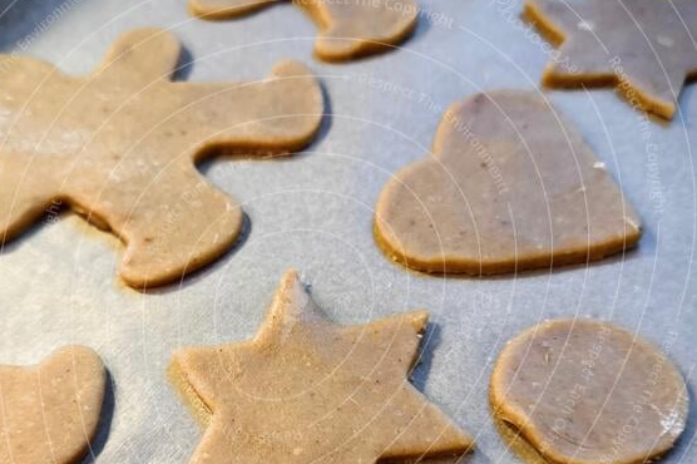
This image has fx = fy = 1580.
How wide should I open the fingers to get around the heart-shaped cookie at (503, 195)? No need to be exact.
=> 0.05 metres
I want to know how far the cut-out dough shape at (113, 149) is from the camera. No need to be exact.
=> 0.35 metres
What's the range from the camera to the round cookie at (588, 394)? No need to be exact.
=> 0.31 metres
